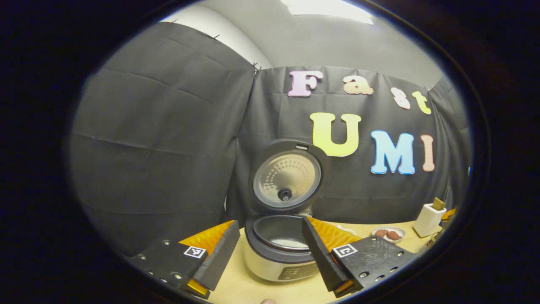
[request] Does pixel x=299, y=63 lie beyond 5200 millimetres of the camera?
[A] Yes
[B] No
[reply] [B]
[request] Can you see whether pixel x=189, y=170 or pixel x=287, y=78 is farther from the camera?
[A] pixel x=287, y=78
[B] pixel x=189, y=170
[reply] [A]
[request] Looking at this photo, would you say pixel x=171, y=208 is nearer to the camera than pixel x=305, y=131?
[A] No
[B] Yes
[reply] [B]
